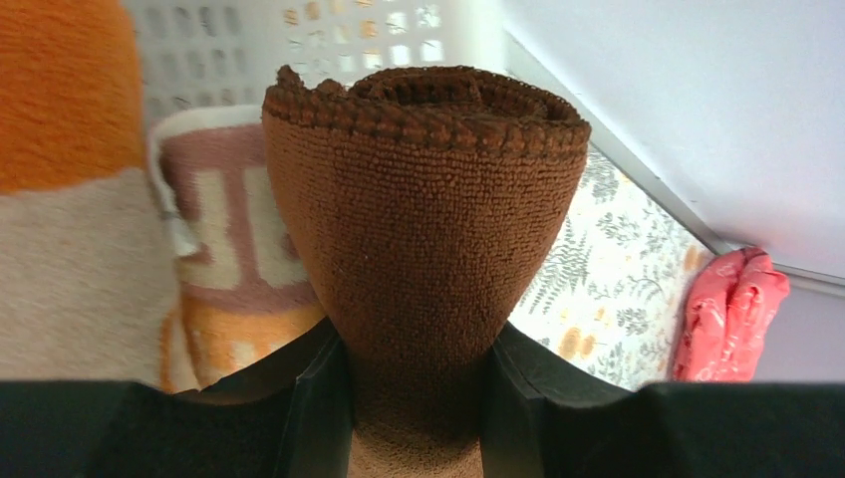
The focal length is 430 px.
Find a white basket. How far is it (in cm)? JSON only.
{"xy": [215, 44], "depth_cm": 17.9}
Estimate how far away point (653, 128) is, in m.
0.362
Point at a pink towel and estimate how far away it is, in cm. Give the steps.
Location: (740, 289)
Edge pixels: (688, 301), (763, 333)
Apparent size = √((763 − 688)² + (333 − 301)²) = 82 px
Actual size ≈ 12.2 cm
Depth = focal length × actual size ÷ apparent size = 430 × 12.2 ÷ 82 = 64.0 cm
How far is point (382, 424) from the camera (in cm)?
10.3
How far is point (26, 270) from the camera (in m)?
0.091
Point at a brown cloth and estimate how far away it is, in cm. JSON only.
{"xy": [426, 161], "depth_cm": 6.9}
